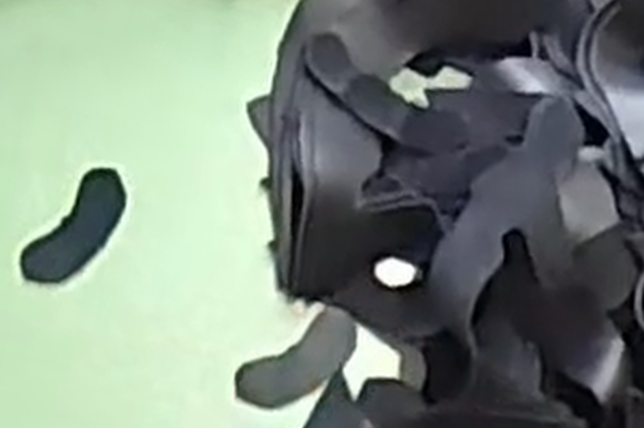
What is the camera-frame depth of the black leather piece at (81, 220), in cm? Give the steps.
Edges: (118, 172), (28, 283)
Actual size parallel to the image plane ≈ 7.9 cm
Apparent size = √((118 - 28)² + (283 - 172)²) = 143 px
Focal length ≈ 1450 px
Distance from the camera = focal length · actual size / apparent size = 1450 · 7.9 / 143 = 80.1 cm
